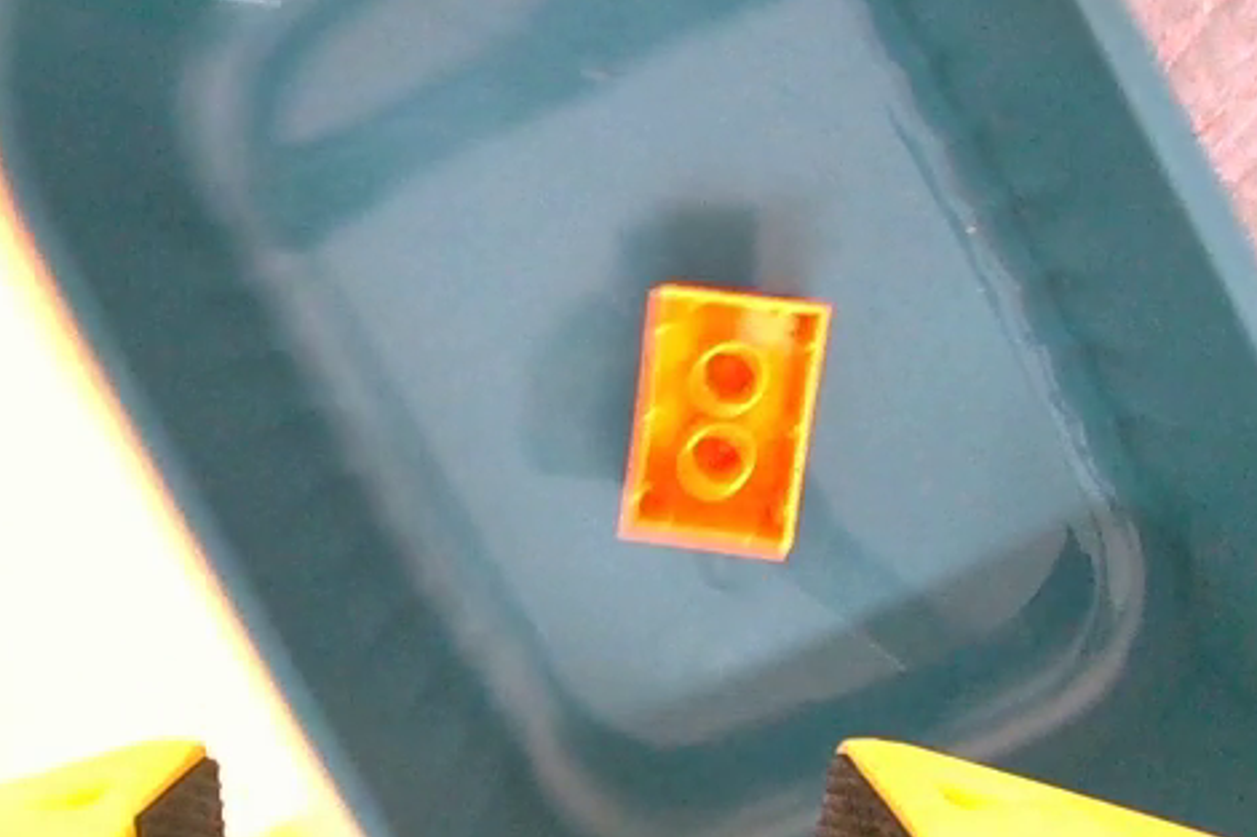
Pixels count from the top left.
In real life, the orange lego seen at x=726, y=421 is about 5.0 cm long.
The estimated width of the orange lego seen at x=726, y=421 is 3.3 cm.
